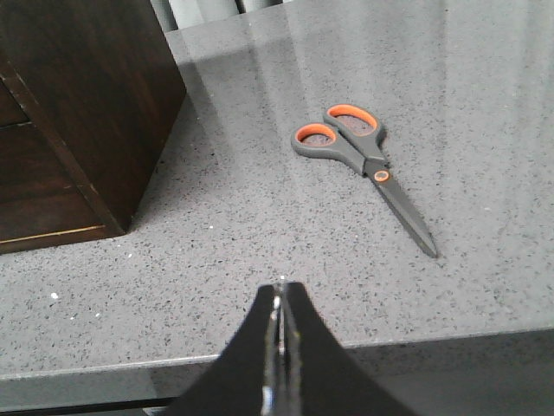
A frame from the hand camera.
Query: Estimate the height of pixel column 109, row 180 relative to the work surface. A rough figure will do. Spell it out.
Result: Four centimetres
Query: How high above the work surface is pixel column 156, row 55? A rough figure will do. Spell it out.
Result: Seven centimetres
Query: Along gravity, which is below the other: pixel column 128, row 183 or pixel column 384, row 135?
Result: Pixel column 384, row 135
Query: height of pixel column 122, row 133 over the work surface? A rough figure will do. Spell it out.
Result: Six centimetres
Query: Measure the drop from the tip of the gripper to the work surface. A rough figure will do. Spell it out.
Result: Twelve centimetres
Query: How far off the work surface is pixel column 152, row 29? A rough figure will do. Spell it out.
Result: Ten centimetres
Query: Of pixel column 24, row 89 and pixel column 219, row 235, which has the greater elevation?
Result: Pixel column 24, row 89
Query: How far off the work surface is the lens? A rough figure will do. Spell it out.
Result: Twenty-two centimetres
